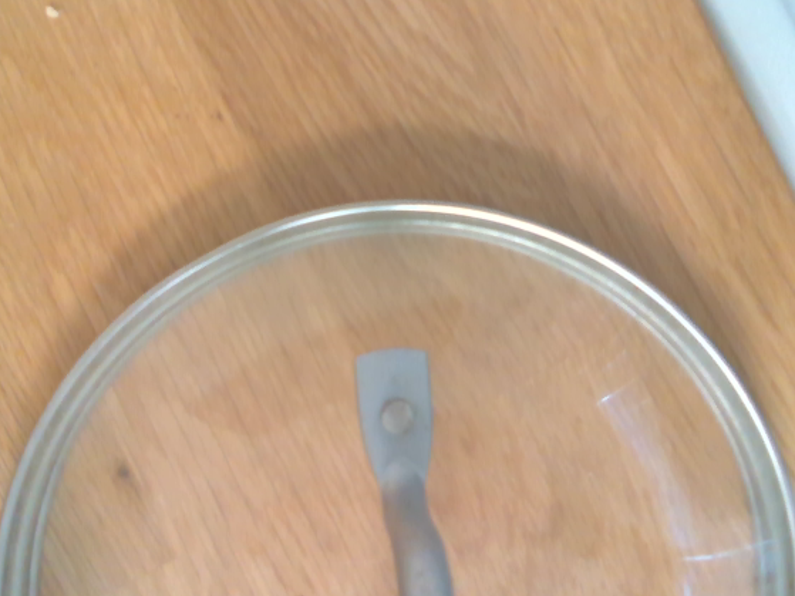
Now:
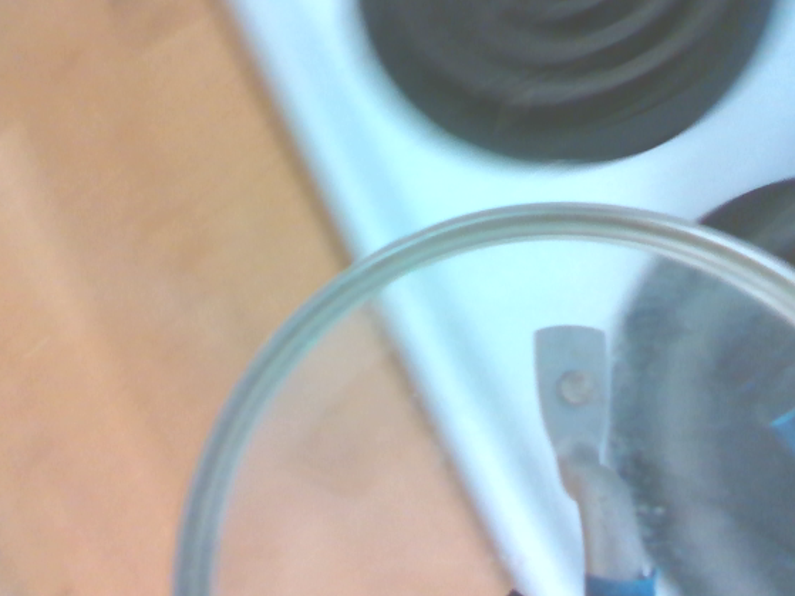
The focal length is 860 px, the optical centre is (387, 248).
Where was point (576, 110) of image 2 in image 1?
out of view
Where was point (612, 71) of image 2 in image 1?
out of view
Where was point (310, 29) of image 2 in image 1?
out of view
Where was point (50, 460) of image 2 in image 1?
[94, 218]
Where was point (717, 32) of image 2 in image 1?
out of view
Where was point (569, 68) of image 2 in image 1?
out of view
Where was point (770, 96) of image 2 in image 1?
out of view
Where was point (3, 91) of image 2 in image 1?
out of view
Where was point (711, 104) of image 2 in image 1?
out of view
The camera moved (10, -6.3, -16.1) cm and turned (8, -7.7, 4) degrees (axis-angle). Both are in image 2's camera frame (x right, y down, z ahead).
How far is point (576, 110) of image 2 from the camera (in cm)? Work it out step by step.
Match in image 1: out of view, so can't triangulate
Estimated depth ≈ 35.6 cm
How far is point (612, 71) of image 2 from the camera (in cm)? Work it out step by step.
Match in image 1: out of view, so can't triangulate
Estimated depth ≈ 35.4 cm
